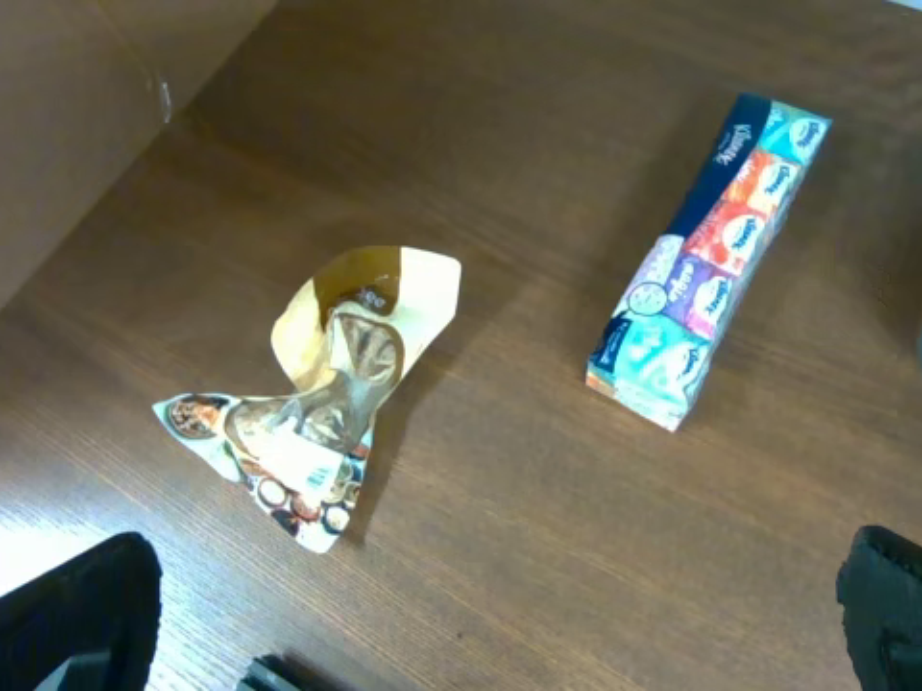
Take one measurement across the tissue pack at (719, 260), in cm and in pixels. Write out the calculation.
True span ≈ 6.6 cm
Endpoints: (664, 233), (750, 276)
Apparent span = sqrt((750 - 664)^2 + (276 - 233)^2) = 96 px
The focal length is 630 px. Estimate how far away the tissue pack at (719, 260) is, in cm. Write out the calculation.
Distance = focal length * true span / apparent span = 630 * 6.6 / 96 = 43.3 cm
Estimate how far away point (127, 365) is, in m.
0.48
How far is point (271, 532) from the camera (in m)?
0.43
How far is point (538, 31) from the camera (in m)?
0.59
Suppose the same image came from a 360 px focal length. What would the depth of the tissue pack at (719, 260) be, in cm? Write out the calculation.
Distance = focal length * true span / apparent span = 360 * 6.6 / 96 = 24.8 cm
